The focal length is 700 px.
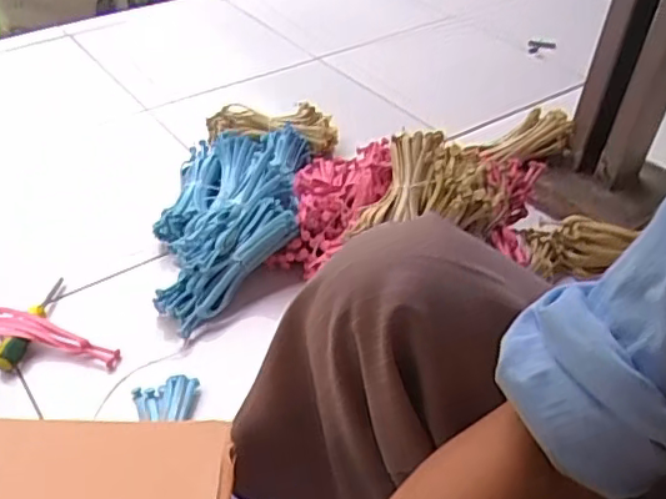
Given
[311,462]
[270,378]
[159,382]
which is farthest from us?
[159,382]

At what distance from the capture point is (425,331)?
359 mm

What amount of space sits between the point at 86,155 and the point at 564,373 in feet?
3.797

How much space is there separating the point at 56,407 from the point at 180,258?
8.85 inches

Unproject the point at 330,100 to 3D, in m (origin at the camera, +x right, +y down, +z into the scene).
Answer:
(-0.006, -0.342, 1.598)

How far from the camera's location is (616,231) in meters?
0.952

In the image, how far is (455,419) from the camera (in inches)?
14.49

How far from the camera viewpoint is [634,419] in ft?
0.875

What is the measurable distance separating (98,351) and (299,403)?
43.1 cm

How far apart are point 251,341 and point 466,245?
1.792ft

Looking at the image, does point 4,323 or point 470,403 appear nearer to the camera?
point 470,403

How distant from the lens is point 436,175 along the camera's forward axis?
811 mm

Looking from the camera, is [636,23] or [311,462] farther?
[636,23]

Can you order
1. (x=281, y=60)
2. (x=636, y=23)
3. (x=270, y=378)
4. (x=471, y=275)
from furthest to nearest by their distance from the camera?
(x=281, y=60) > (x=636, y=23) > (x=270, y=378) > (x=471, y=275)

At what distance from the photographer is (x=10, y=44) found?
1373 millimetres

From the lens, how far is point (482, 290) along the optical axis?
0.366 metres

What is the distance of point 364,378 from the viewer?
378 millimetres

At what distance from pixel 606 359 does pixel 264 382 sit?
0.238m

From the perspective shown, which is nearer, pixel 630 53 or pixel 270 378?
pixel 270 378

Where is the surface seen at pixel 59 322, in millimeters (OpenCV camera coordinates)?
(-346, 93, 868)

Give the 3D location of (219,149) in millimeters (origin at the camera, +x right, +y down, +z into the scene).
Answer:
(-168, -149, 1025)

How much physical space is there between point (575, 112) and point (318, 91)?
2.171 ft

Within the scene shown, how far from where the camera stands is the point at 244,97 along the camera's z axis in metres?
1.368
